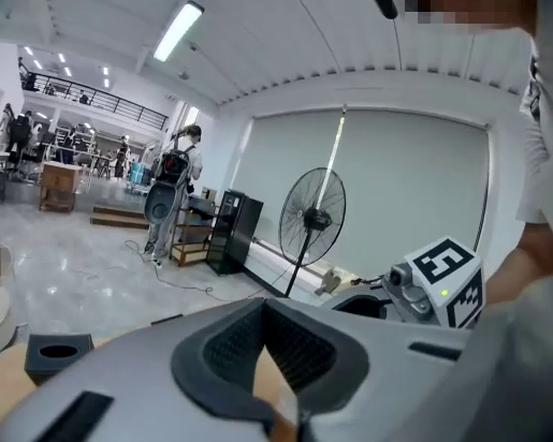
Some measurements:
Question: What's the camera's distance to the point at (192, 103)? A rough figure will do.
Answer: 277 centimetres

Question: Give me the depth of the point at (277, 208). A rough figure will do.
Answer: 239 centimetres

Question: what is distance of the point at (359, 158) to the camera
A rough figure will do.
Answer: 179 centimetres

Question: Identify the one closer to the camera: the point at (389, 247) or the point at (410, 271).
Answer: The point at (410, 271)

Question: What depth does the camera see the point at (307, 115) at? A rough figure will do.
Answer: 224 centimetres

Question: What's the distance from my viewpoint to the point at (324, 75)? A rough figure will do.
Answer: 176 centimetres

